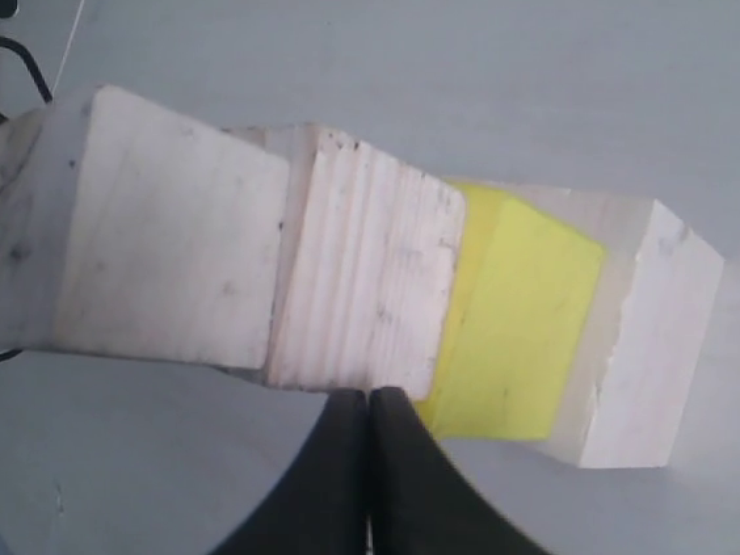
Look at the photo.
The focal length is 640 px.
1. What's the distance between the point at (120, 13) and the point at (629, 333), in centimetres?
About 60.8 centimetres, straight-line.
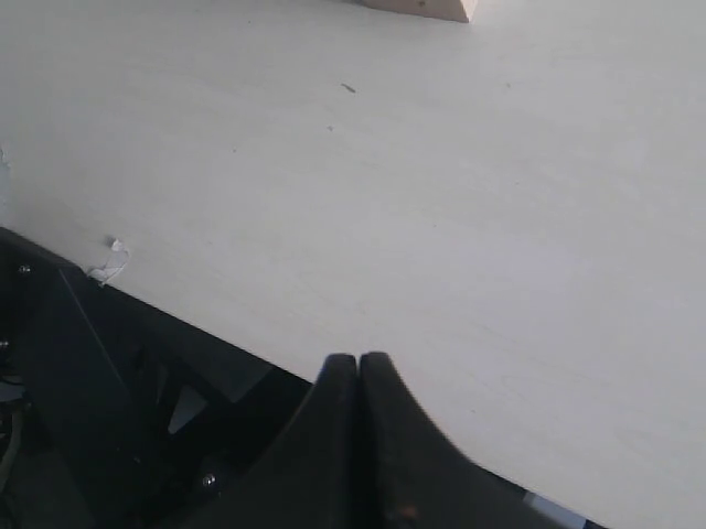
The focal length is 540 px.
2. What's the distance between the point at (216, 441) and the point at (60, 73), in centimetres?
About 39.9 centimetres, straight-line.
